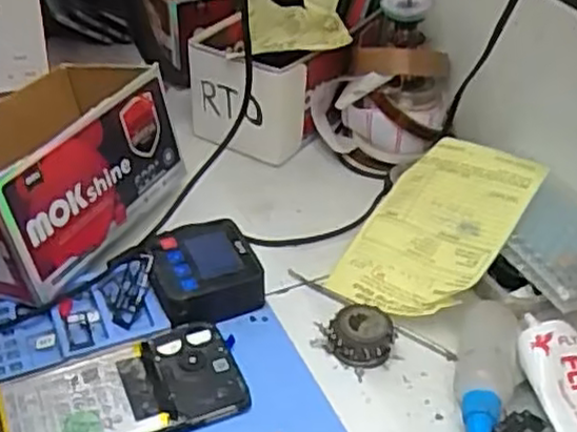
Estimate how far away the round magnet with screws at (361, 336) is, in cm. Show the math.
Edges: (325, 334), (396, 334)
Real size ≈ 4.6 cm
Size in pixels = 396 - 325 = 71 px
Focal length ≈ 750 px
Depth = focal length · real size / size in pixels = 750 · 4.6 / 71 = 48.6 cm
